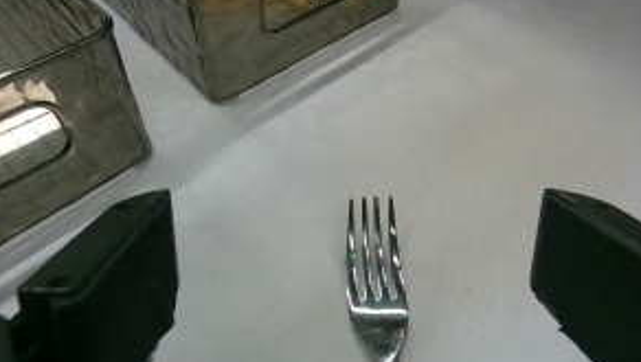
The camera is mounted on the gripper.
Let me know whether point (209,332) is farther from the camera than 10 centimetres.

Yep.

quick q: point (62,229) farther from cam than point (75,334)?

Yep.

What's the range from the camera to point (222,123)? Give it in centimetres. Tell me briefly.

Approximately 25.7 centimetres.

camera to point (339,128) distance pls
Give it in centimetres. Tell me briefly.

I'd say 25.6 centimetres.

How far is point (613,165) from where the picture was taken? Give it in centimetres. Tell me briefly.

Approximately 24.5 centimetres.

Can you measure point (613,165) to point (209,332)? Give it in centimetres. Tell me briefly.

About 21.4 centimetres apart.

